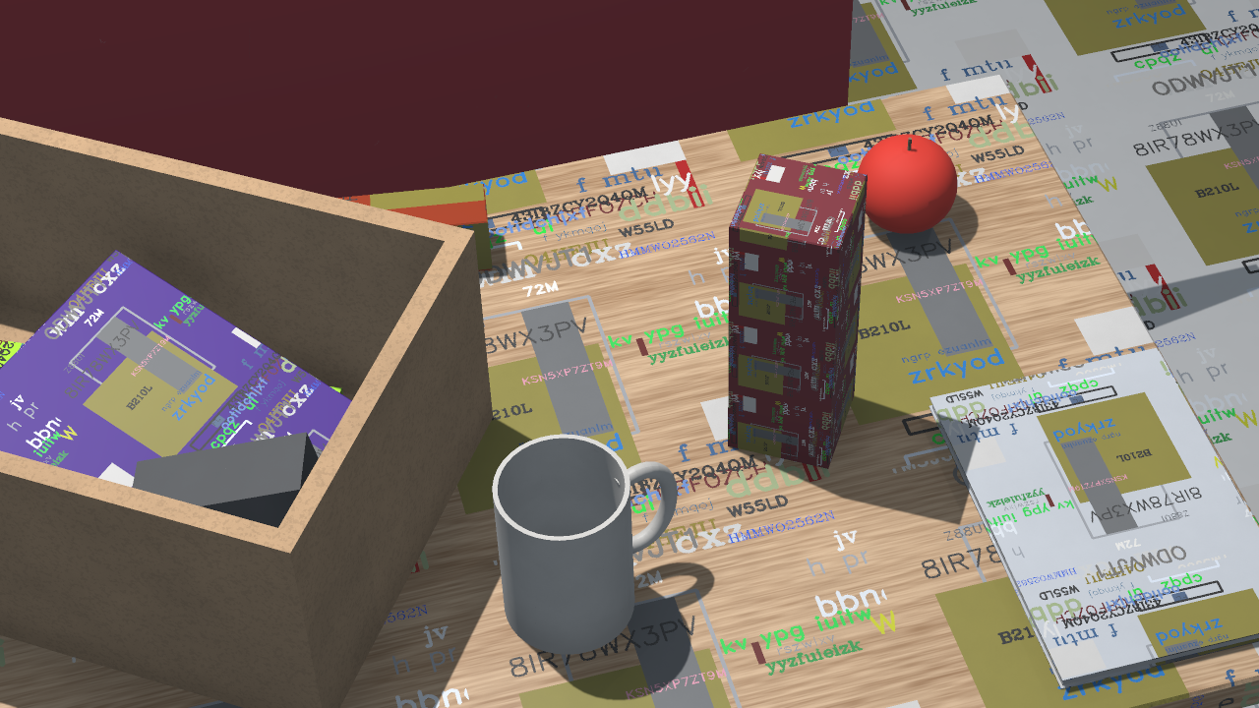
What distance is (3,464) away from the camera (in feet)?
4.54

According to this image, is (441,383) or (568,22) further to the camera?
(568,22)

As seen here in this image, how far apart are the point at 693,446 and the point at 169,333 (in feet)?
1.11

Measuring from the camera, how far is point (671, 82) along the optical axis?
223.2 centimetres

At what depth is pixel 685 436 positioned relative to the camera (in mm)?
1610

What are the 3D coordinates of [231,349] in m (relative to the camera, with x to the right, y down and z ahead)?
(-0.247, -0.003, 1.544)

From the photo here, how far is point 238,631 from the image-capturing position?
1414 millimetres

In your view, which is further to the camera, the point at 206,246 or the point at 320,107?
the point at 320,107

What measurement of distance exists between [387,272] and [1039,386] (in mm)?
430

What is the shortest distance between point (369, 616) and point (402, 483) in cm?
8.2

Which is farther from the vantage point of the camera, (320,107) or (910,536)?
(320,107)

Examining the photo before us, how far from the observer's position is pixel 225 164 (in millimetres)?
2161

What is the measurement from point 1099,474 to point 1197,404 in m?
1.18

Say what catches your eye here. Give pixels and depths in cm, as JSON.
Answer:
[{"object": "mug", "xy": [577, 570], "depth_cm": 143.7}]

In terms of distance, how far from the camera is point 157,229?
5.200ft

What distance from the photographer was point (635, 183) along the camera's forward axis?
5.815 feet

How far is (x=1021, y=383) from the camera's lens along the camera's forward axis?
5.318 feet

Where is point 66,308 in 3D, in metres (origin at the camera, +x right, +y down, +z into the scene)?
(-0.350, -0.028, 1.546)
